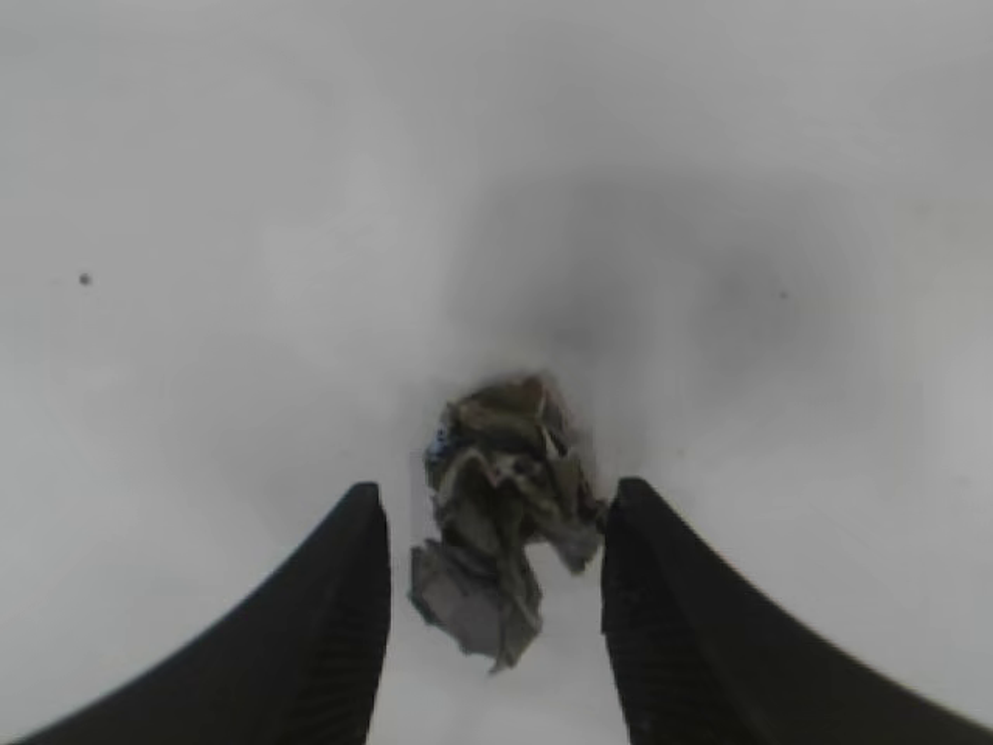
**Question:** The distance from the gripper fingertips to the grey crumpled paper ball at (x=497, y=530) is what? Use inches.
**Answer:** 0.2 inches.

